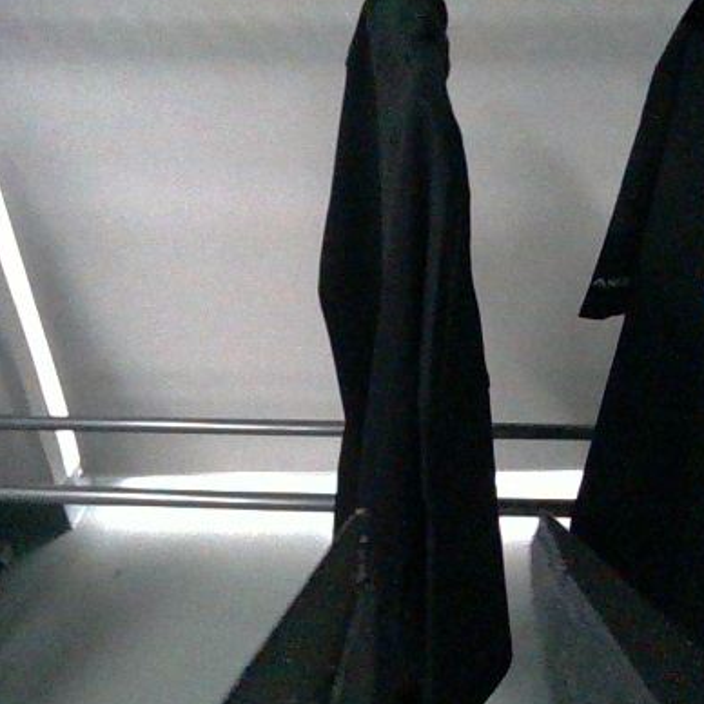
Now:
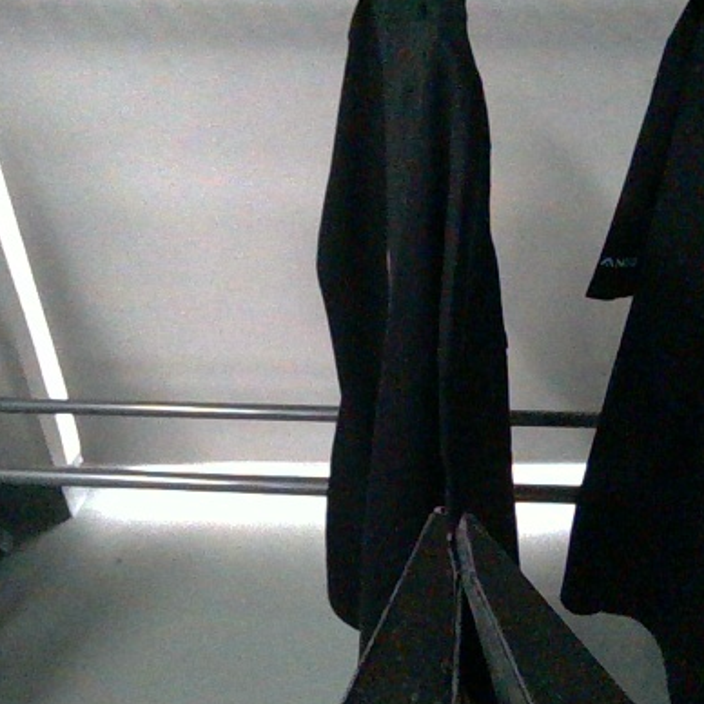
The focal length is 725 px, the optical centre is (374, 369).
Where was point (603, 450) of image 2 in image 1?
[597, 466]
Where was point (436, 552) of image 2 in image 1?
on the gripper
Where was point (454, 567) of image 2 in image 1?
on the gripper
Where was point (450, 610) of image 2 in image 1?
on the gripper
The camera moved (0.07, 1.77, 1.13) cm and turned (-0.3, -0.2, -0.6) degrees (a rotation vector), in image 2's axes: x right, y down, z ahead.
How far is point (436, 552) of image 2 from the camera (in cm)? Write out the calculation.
Same point in image 1: it moves with the camera, so can't triangulate
Depth ≈ 8.7 cm
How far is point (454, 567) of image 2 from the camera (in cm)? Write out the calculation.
Same point in image 1: it moves with the camera, so can't triangulate
Depth ≈ 8.6 cm
